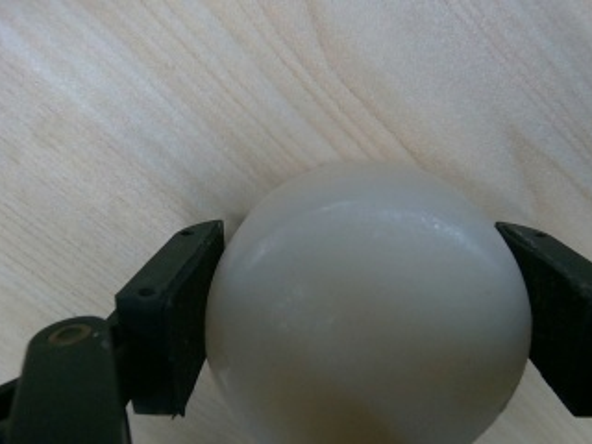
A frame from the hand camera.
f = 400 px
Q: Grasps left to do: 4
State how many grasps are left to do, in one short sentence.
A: There are 4 grasps left to do.
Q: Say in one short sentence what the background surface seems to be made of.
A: It seems to be made of wood or a wood-look laminate.
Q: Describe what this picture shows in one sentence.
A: A smooth, rounded, off-white object sits between two black gripper jaws above a pale surface with a wood-grain pattern.
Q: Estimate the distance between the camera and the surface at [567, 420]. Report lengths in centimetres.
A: 12.4 centimeters
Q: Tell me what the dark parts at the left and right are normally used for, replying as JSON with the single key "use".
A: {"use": "gripping and holding objects"}
